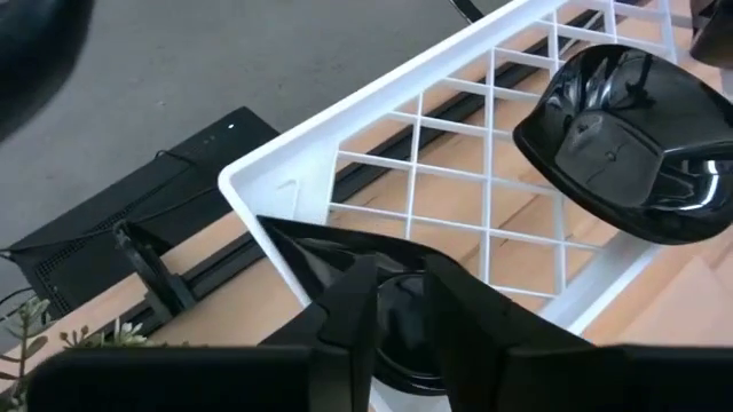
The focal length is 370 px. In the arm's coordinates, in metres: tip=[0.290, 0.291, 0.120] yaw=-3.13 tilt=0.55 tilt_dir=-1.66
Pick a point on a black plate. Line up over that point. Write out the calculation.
Black plate: at (400, 332)
Going straight down, the gripper lands at: (394, 276)
Gap right in the image ≈ 0.002 m
Gap up in the image ≈ -0.018 m
Image right, in the arm's axes = (cos(yaw), sin(yaw)) = (cos(-3.13), sin(-3.13)) = (-1.000, -0.012)
Image up, in the arm's axes = (-sin(yaw), cos(yaw)) = (0.012, -1.000)
Move = gap right × image right + gap up × image up = 0.002 × (-1.000, -0.012) + (-0.018) × (0.012, -1.000) = (-0.002, 0.018) m
Goal = tip + move = (0.290, 0.291) + (-0.002, 0.018) = (0.288, 0.309) m
Length of the move = √((-0.002)² + 0.018²) = 0.018 m
Lined up to begin with (within 0.02 m)? 0.018 < 0.02, so yes
